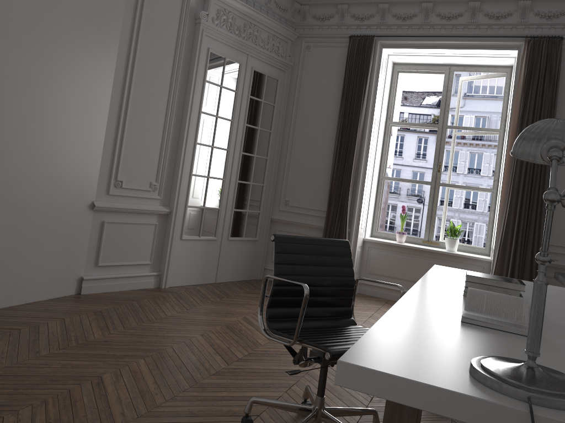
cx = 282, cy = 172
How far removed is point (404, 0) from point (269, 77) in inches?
71.6

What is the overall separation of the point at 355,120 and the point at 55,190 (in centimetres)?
341

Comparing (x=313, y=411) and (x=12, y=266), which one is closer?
(x=313, y=411)

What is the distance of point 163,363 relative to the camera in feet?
9.68

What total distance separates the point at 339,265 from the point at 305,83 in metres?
4.06

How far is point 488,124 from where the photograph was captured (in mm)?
8662

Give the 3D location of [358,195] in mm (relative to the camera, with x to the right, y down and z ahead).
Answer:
(900, 277, 5787)

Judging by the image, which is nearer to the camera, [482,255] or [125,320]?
[125,320]

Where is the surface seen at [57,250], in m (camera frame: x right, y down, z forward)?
(-1.84, 0.65, 3.99)

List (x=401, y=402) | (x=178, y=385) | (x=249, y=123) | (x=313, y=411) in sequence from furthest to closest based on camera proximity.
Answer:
(x=249, y=123)
(x=178, y=385)
(x=313, y=411)
(x=401, y=402)

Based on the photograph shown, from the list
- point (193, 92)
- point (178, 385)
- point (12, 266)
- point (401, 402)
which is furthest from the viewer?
point (193, 92)

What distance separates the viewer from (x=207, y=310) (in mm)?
4277

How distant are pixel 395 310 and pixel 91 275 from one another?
333cm

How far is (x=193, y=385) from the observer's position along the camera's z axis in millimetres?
2702

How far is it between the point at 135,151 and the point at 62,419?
2791 mm

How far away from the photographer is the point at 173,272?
5.01 meters

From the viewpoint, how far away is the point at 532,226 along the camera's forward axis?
4.99m

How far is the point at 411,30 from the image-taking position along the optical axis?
5.75 metres

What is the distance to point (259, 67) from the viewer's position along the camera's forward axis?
5772mm

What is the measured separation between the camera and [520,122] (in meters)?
5.11

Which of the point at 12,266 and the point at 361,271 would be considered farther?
the point at 361,271

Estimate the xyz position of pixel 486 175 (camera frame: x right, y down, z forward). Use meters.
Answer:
(3.59, 0.06, 8.59)

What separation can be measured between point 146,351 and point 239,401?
0.84 meters
